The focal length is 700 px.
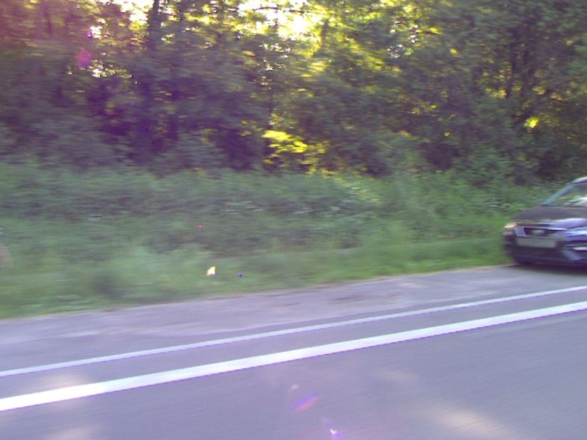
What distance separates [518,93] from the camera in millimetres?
21556

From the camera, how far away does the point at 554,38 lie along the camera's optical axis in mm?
21772

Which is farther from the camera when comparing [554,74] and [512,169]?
[512,169]

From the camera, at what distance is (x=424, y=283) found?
973 cm

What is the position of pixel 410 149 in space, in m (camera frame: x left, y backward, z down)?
(-3.38, -21.96, -2.07)

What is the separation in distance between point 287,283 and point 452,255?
13.1 feet

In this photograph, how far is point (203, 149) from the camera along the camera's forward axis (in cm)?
1763

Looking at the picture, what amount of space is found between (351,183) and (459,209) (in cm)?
332

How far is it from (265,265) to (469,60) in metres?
12.6

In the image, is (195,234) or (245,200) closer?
(195,234)

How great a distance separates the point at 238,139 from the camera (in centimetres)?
2562

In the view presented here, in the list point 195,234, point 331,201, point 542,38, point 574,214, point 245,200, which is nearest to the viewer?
point 574,214

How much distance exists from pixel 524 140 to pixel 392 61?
16.2ft

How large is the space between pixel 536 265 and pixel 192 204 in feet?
20.7

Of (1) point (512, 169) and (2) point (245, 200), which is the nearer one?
(2) point (245, 200)

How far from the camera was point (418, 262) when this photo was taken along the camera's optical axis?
1167cm

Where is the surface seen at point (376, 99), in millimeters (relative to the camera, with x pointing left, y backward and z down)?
(-2371, -21329, -3422)

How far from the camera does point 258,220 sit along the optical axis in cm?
1491

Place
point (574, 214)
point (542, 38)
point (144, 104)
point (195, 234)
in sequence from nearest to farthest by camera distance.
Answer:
point (574, 214)
point (195, 234)
point (144, 104)
point (542, 38)

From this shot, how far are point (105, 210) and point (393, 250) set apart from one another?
18.1 ft

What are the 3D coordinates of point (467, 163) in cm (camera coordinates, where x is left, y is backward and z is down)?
(-493, -2180, -164)

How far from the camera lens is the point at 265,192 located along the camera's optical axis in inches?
632

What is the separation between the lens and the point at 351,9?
22923 millimetres
